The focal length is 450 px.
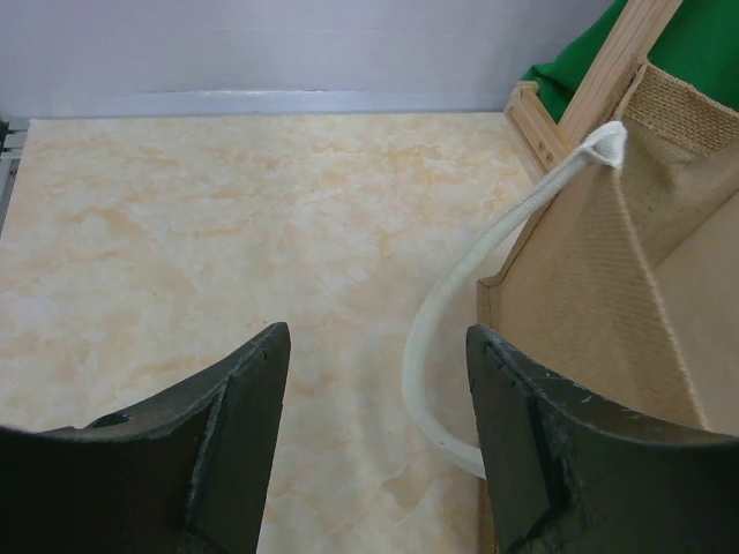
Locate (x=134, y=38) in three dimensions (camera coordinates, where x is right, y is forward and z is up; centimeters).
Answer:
(-27.0, 49.9, 26.8)

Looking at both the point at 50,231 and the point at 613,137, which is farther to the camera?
the point at 50,231

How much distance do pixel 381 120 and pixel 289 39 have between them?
0.15 m

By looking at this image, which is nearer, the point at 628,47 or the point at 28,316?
the point at 28,316

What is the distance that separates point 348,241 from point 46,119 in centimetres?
39.6

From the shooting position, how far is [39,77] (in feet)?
1.67

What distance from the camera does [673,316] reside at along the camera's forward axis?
369 mm

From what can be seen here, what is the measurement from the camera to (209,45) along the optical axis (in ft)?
1.72

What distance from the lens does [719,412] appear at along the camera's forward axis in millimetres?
319

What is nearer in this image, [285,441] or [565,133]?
[285,441]

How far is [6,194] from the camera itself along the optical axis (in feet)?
1.52

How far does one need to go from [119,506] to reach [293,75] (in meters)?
0.60

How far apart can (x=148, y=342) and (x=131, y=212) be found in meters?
0.15

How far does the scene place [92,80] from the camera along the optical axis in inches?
20.62

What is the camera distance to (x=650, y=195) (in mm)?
303

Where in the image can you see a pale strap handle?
(432, 314)

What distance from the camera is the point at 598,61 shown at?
49.0 cm

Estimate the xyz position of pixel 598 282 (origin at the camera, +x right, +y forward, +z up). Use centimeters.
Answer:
(10.4, 21.0, -0.2)
